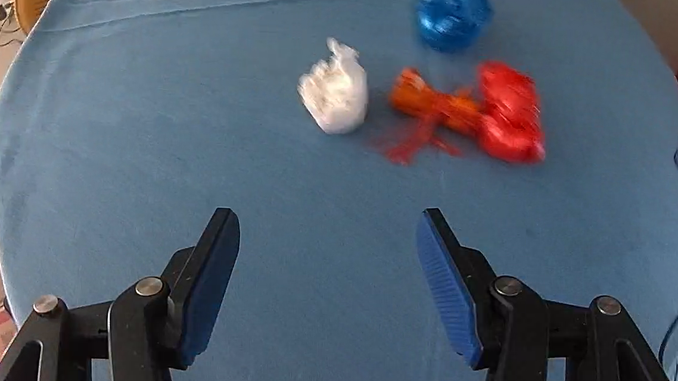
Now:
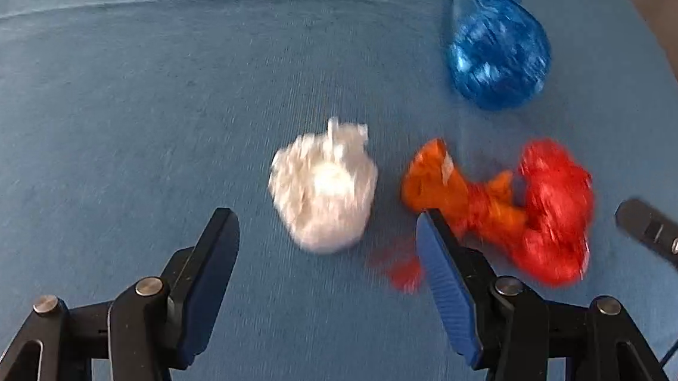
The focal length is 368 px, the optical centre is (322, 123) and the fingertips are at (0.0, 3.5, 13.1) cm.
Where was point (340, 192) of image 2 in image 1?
[343, 86]
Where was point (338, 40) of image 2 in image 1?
[339, 20]
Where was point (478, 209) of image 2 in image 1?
[444, 105]
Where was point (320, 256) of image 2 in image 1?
[335, 136]
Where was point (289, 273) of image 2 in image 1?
[314, 151]
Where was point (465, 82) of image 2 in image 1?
[430, 34]
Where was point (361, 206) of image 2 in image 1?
[359, 95]
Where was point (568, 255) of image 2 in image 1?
[520, 132]
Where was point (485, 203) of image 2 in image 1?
[450, 102]
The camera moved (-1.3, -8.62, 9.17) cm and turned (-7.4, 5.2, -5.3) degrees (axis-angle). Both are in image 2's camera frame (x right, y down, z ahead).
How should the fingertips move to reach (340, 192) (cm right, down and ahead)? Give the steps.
Match in image 1: (343, 86)
Lens distortion: small
With the camera's turn undone = (343, 86) rotated by (7.4, -5.2, 5.3) degrees = (315, 38)
Shift in y = 38 - 192 = -154 px
Pixels from centre = 38 - 123 = -85 px
Depth = (focal length * move down - pixels from centre * move ahead) / shift = (368 * (-8.62) - (-85) * 9.17) / (-154) = (-3172.16 - (-779.45)) / (-154) = -2392.71 / (-154) = 15.5 cm
Right of the camera = (x - centre x) * depth / focal length = (340 - 322) * 15.5 / 368 = 0.8 cm
Down from the camera = (y - centre y) * depth / focal length = (192 - 123) * 15.5 / 368 = 2.9 cm
From the fingertips = (right, down, depth) - fingertips = (0.8, 2.9, 15.5) - (0.0, 3.5, 13.1) = (0.8, -0.6, 2.4) cm
Would the fingertips close on that exact spot? no
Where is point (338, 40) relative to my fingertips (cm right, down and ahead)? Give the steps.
Match in image 1: (339, 20)
Lens distortion: small
With the camera's turn undone = (339, 20) rotated by (7.4, -5.2, 5.3) degrees = (318, -33)
Shift in y = -33 - 40 = -73 px
Pixels from centre = -33 - 123 = -156 px
Depth = (focal length * move down - pixels from centre * move ahead) / shift = (368 * (-8.62) - (-156) * 9.17) / (-73) = (-3172.16 - (-1430.52)) / (-73) = -1741.64 / (-73) = 23.9 cm
Right of the camera = (x - centre x) * depth / focal length = (338 - 322) * 23.9 / 368 = 1.0 cm
Down from the camera = (y - centre y) * depth / focal length = (40 - 123) * 23.9 / 368 = -5.4 cm
From the fingertips = (right, down, depth) - fingertips = (1.0, -5.4, 23.9) - (0.0, 3.5, 13.1) = (1.0, -8.9, 10.8) cm
Would the fingertips close on that exact spot? no
